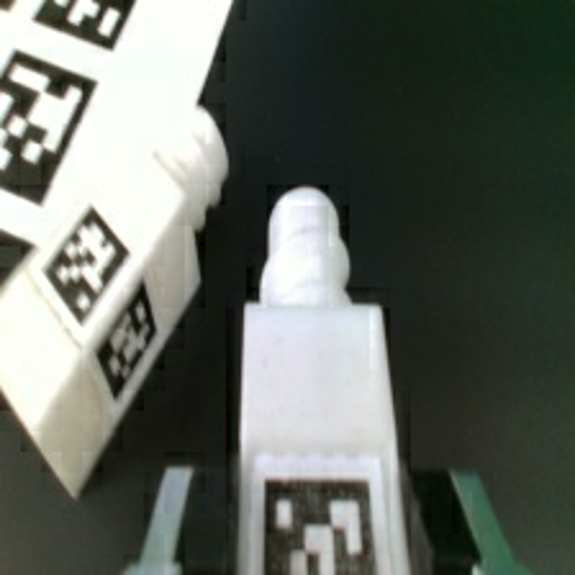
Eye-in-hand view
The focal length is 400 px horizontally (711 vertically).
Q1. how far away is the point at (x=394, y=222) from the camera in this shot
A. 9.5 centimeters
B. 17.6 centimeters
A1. B

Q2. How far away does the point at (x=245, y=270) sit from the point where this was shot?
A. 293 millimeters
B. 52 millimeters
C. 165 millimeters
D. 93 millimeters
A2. C

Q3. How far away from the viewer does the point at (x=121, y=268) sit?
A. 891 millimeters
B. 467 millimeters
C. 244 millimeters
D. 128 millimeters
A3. D

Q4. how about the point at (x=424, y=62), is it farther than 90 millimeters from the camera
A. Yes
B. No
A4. A

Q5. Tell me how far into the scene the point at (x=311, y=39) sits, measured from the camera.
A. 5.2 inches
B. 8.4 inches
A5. B

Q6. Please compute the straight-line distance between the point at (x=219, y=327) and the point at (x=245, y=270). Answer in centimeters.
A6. 1.8 centimeters

